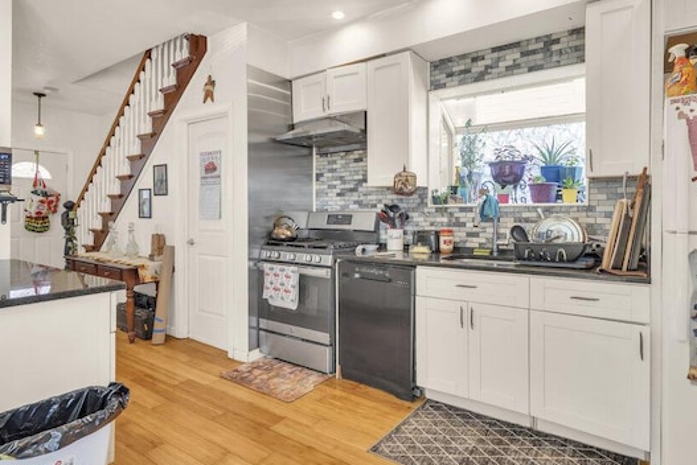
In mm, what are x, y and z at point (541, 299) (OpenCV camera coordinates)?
(1036, 357, 2139)

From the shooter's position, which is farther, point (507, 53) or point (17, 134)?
point (17, 134)

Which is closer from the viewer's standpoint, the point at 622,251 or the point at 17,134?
the point at 622,251

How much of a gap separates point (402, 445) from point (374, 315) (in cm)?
85

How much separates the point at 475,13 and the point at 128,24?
286 cm

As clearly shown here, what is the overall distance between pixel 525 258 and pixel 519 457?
3.39 feet

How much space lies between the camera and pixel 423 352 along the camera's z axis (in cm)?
260

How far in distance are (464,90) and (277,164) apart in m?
1.71

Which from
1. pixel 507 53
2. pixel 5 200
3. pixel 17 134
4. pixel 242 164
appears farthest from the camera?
pixel 17 134

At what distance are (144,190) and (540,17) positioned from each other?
391 centimetres

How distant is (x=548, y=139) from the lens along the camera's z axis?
2.84 meters

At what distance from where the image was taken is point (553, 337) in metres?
2.11

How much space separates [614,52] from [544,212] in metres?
1.05

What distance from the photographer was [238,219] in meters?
3.51

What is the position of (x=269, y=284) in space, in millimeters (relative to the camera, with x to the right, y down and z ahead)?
(-634, 421, 3409)

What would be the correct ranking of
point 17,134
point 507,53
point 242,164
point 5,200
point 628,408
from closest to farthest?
point 628,408 → point 5,200 → point 507,53 → point 242,164 → point 17,134

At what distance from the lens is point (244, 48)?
11.2 feet

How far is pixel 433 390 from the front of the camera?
8.58ft

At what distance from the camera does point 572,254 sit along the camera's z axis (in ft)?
7.16

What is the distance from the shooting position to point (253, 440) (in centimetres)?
231

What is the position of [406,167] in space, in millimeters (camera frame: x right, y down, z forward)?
(446, -497, 3064)

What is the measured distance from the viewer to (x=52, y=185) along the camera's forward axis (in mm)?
6277

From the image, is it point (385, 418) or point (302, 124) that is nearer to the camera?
point (385, 418)
